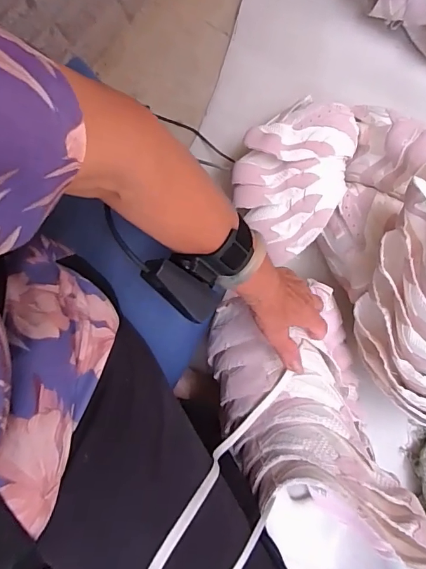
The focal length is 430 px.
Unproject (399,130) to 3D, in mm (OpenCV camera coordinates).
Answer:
(271, -224, 572)

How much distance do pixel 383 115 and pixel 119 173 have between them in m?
0.506

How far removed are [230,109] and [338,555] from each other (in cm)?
68.4

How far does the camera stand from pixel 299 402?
48.6 centimetres

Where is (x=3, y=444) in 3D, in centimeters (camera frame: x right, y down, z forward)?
(-12.4, 9.4, 29.7)

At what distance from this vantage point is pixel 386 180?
0.613 meters

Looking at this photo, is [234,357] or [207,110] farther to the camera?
[207,110]

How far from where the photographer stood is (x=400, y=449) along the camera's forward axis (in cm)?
68.9

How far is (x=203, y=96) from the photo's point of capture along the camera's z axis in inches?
30.97

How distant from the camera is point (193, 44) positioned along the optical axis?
0.810 m

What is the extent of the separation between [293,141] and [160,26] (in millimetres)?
425

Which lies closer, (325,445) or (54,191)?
(54,191)

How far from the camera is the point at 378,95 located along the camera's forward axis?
2.356 feet

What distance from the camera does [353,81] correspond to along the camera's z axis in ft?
2.380

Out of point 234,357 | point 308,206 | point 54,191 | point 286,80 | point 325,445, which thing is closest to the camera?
point 54,191

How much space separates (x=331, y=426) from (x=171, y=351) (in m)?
0.203

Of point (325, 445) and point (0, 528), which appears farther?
point (325, 445)

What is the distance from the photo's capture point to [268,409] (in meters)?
0.493

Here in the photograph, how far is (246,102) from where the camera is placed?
2.511 ft

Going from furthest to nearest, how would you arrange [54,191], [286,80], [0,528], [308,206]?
[286,80] > [308,206] > [0,528] > [54,191]

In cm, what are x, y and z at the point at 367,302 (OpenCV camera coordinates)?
(22.2, 2.2, 58.7)

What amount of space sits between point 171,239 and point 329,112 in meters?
0.385

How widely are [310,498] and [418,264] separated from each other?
1.001 ft
